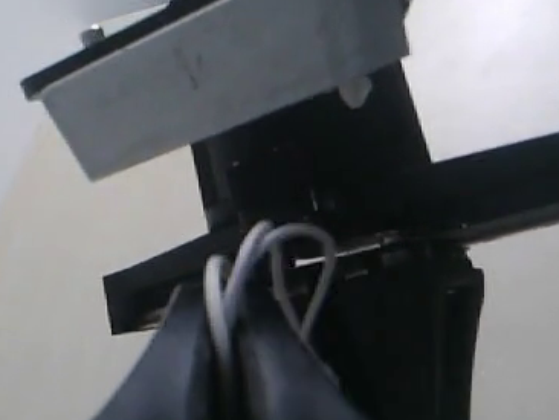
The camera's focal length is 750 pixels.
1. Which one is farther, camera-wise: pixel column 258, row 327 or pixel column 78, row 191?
pixel column 78, row 191
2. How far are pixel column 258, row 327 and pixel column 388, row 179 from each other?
0.094 meters
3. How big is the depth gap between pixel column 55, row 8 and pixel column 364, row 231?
0.861 meters
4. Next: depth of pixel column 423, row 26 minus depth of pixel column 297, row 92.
0.670 meters
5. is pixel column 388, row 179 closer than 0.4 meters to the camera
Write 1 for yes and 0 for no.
1
